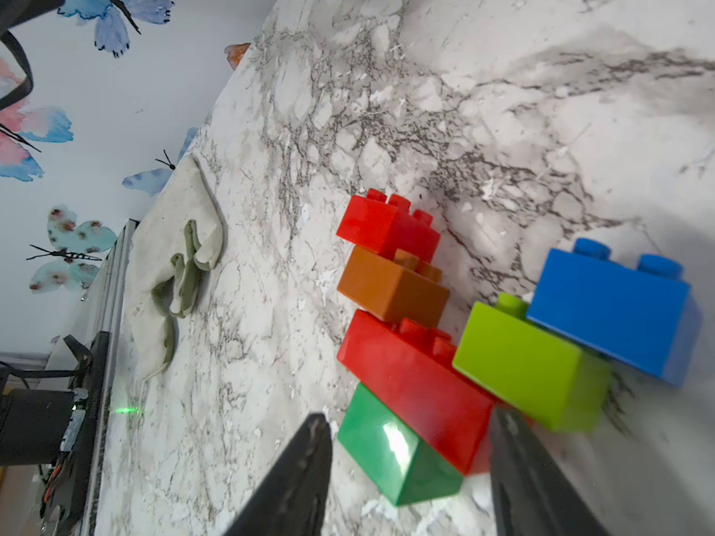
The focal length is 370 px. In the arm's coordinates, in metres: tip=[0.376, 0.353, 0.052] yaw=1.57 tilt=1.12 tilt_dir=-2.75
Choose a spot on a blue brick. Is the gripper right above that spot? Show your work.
Blue brick: at (627, 312)
Where the gripper would land: (433, 438)
Gap right in the image ≈ 0.056 m
Gap up in the image ≈ 0.023 m
Image right, in the arm's axes = (cos(yaw), sin(yaw)) = (cos(1.57), sin(1.57)) = (0.001, 1.000)
Image up, in the arm's axes = (-sin(yaw), cos(yaw)) = (-1.000, 0.001)
Move = gap right × image right + gap up × image up = 0.056 × (0.001, 1.000) + 0.023 × (-1.000, 0.001) = (-0.023, 0.056) m
Target = tip + move = (0.376, 0.353) + (-0.023, 0.056) = (0.353, 0.409) m
Length of the move = √((-0.023)² + 0.056²) = 0.061 m
Lined up (within 0.02 m)? 0.061 ≥ 0.02, so no
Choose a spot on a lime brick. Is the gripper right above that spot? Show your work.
Lime brick: at (523, 362)
Where the gripper would land: (433, 438)
Gap right in the image ≈ 0.031 m
Gap up in the image ≈ 0.015 m
Image right, in the arm's axes = (cos(yaw), sin(yaw)) = (cos(1.57), sin(1.57)) = (0.001, 1.000)
Image up, in the arm's axes = (-sin(yaw), cos(yaw)) = (-1.000, 0.001)
Move = gap right × image right + gap up × image up = 0.031 × (0.001, 1.000) + 0.015 × (-1.000, 0.001) = (-0.015, 0.031) m
Target = tip + move = (0.376, 0.353) + (-0.015, 0.031) = (0.361, 0.384) m
Length of the move = √((-0.015)² + 0.031²) = 0.034 m
Lined up (within 0.02 m)? 0.034 ≥ 0.02, so no
